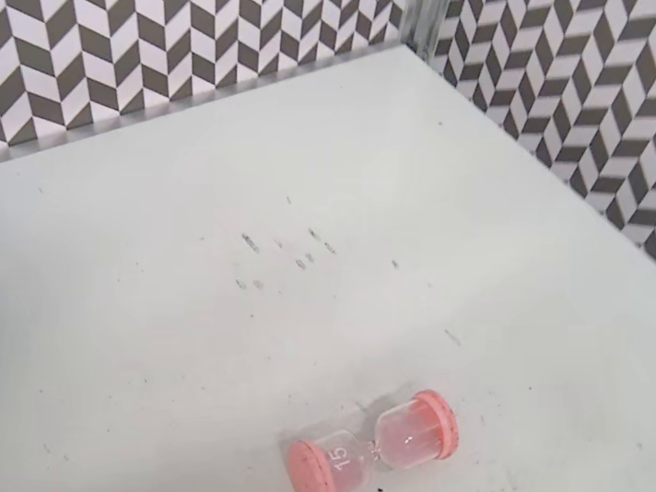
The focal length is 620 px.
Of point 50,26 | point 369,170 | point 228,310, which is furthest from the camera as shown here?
point 369,170

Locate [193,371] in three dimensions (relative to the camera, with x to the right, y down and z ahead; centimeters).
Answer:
(-9.0, 8.1, 40.5)

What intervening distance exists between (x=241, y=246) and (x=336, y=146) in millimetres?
162

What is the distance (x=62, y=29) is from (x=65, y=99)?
0.06 metres

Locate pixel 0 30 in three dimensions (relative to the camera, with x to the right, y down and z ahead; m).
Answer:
(-0.250, -0.148, 0.490)

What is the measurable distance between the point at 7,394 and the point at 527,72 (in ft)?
1.95

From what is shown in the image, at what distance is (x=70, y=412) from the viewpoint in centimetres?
36.5

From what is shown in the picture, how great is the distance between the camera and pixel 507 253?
556 mm

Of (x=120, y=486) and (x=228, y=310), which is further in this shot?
(x=228, y=310)

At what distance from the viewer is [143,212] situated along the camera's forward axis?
495 mm

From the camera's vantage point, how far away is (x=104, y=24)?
54.1 cm

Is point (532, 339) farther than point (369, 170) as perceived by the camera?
No

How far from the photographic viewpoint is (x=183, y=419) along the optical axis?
1.242ft

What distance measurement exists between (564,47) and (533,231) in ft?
0.65

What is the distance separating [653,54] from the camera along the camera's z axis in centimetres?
61.4

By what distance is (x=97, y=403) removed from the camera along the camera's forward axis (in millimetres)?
373

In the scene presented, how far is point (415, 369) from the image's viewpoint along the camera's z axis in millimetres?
447

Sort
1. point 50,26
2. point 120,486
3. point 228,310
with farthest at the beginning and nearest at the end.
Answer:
point 50,26 → point 228,310 → point 120,486

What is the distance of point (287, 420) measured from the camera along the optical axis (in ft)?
1.29

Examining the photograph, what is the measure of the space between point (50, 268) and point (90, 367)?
88mm

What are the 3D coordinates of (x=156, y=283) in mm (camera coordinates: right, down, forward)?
(-126, 28, 449)

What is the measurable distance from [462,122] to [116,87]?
34.4 centimetres

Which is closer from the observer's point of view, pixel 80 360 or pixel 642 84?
pixel 80 360
